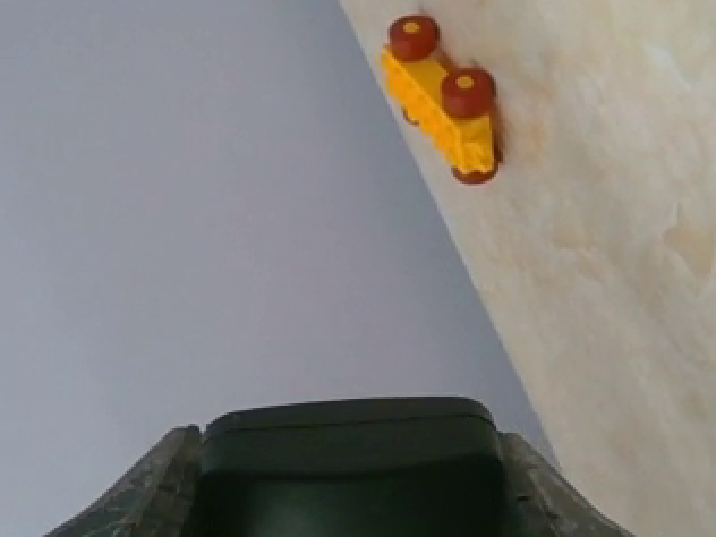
the spot at (597,177) depth (from camera) ... 44.7 cm.
Euclidean distance the spot at (313,73) to the spot at (549,39) ... 36.7 cm.
the spot at (164,5) ↔ the spot at (597,177) distance ... 44.8 cm.
